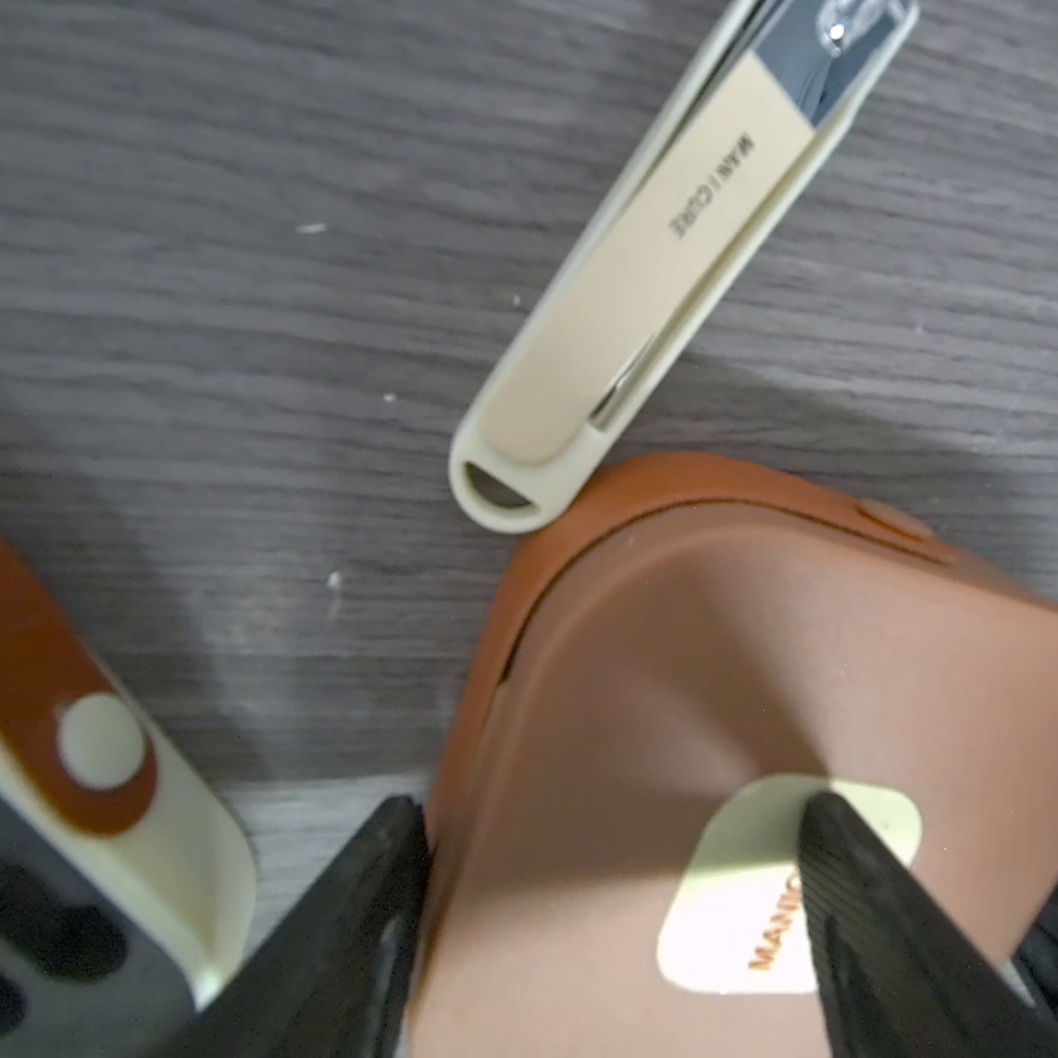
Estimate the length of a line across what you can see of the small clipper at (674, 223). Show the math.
Physical size ≈ 1.9 cm
Edges: (615, 184), (741, 268)
Size in pixels = √((741 - 615)² + (268 - 184)²) = 151 px
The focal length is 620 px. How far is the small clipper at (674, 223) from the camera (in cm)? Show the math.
Depth = focal length · physical size / size in pixels = 620 · 1.9 / 151 = 7.8 cm
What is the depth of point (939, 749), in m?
0.09
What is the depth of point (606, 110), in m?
0.08
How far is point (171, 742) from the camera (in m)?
0.09
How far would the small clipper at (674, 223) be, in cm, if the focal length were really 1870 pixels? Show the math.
Depth = focal length · physical size / size in pixels = 1870 · 1.9 / 151 = 23.5 cm
